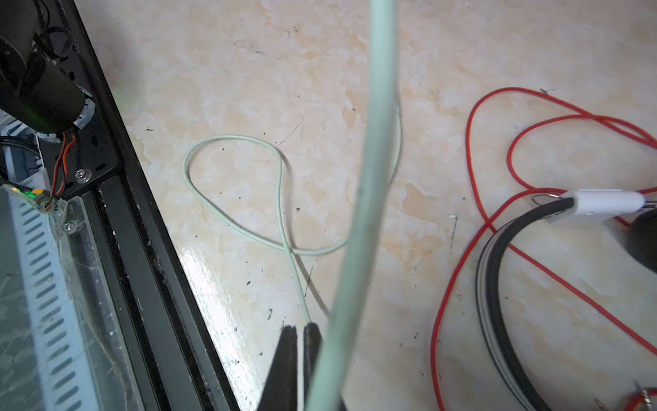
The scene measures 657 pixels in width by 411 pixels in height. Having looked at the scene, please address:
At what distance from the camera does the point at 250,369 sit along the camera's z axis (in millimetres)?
216

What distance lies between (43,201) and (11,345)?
11.9 cm

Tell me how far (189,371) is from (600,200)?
32.9cm

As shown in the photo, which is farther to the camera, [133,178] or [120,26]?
[120,26]

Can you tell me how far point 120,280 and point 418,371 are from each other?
267 mm

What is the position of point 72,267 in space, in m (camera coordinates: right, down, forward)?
(-0.239, 0.055, 0.226)

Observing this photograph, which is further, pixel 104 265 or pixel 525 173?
pixel 525 173

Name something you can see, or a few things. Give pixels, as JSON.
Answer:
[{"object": "pale green cable", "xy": [382, 86]}]

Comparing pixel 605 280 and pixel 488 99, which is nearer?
pixel 605 280

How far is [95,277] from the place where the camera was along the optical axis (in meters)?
0.227

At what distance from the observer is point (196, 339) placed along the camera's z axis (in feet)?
0.720

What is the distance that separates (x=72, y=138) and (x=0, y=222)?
10.5cm

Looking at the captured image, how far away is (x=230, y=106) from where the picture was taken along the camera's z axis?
0.967ft

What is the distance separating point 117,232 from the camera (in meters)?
0.244

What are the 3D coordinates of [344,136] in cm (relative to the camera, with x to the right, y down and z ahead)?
(1.6, -7.0, 28.6)

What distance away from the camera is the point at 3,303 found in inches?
8.53

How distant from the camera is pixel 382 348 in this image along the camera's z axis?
0.226m

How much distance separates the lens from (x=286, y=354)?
0.258ft
